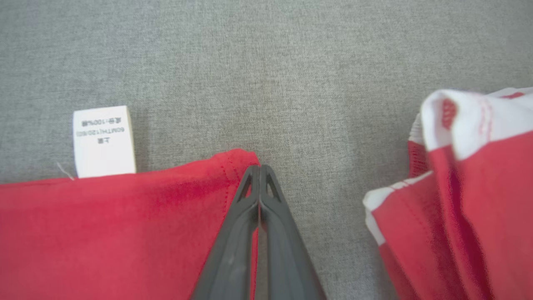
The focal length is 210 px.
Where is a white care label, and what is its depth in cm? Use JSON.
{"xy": [104, 151], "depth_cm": 10.1}
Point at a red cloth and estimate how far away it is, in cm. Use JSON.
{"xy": [108, 236], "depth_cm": 10.0}
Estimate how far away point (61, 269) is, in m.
0.096
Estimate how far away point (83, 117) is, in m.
0.100
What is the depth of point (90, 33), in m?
0.121
